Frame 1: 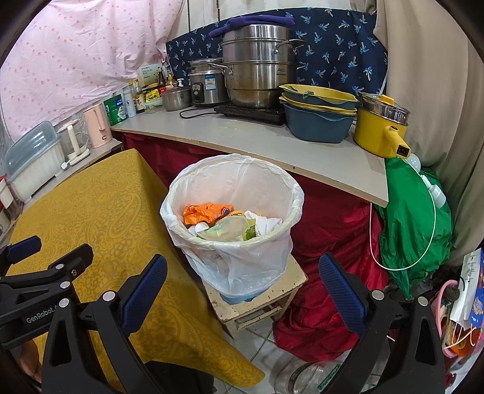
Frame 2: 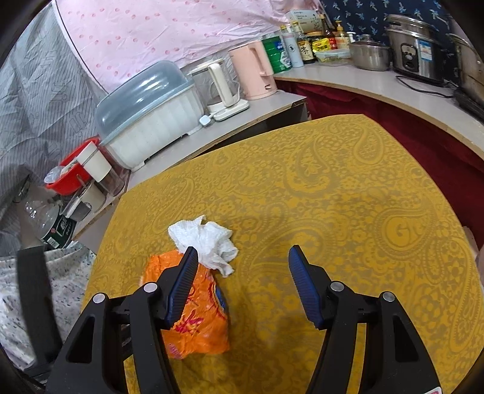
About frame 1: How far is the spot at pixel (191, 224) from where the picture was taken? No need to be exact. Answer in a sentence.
It's about 36 cm away.
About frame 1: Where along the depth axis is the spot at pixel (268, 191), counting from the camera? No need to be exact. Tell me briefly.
44 cm.
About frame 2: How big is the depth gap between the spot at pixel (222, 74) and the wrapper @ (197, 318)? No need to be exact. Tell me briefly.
by 36 cm
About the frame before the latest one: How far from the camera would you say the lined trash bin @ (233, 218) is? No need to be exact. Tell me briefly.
Close to 33 cm.
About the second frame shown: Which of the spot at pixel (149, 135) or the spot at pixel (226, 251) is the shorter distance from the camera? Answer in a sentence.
I'd say the spot at pixel (226, 251).
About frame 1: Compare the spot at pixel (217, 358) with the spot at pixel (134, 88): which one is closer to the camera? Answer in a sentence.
The spot at pixel (217, 358) is nearer.
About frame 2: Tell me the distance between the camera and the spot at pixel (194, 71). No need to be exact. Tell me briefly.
Looks like 53 cm.
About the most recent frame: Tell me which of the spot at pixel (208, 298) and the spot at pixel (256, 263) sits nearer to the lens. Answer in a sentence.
The nearer one is the spot at pixel (208, 298).
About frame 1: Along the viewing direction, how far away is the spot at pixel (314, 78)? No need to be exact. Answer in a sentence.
Its depth is about 73 cm.
